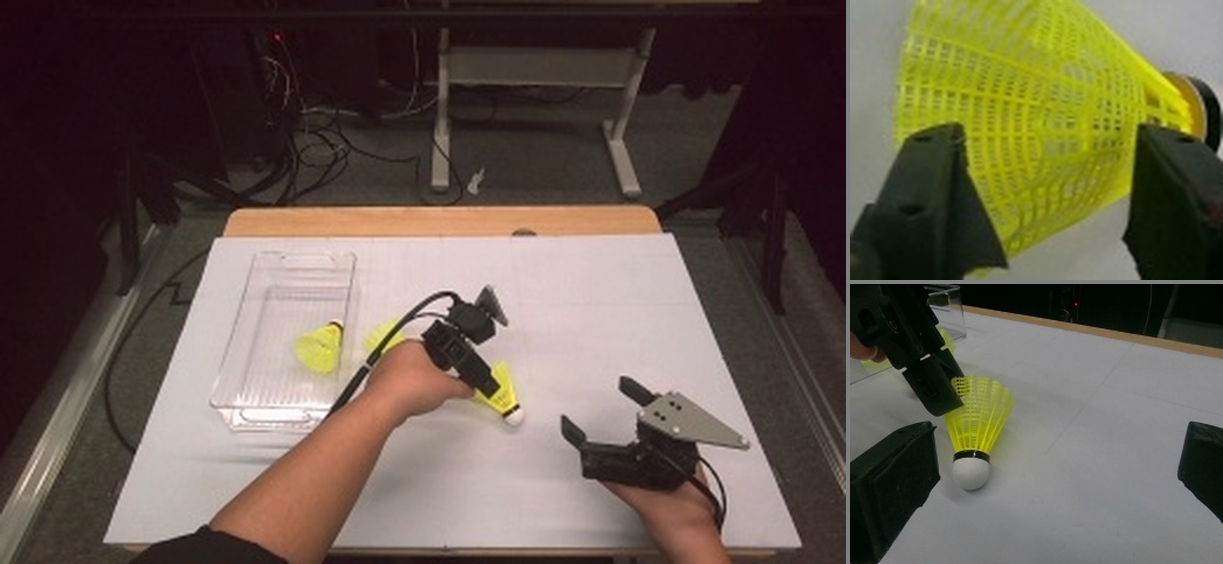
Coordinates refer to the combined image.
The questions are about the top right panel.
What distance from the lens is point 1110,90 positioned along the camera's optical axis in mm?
112

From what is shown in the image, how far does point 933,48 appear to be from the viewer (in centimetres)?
12.9

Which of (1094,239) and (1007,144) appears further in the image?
(1094,239)

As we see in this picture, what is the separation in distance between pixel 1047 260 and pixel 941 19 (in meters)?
0.064

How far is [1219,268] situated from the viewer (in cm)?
7.6

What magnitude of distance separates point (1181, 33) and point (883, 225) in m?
0.112

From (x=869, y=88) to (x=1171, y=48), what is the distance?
80 millimetres

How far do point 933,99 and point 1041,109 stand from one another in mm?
27

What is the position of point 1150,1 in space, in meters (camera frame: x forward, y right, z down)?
(0.159, 0.030, -0.037)

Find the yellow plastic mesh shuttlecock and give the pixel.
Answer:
[1041, 109]

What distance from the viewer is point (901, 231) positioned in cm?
7.5

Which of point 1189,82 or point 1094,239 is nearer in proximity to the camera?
point 1189,82

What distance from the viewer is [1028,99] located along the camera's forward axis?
0.117 meters

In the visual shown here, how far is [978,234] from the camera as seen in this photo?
9.7 cm

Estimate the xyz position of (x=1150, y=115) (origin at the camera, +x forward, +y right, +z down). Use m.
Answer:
(0.117, 0.023, -0.005)

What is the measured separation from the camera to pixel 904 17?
13.7 centimetres

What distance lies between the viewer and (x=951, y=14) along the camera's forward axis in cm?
12.9
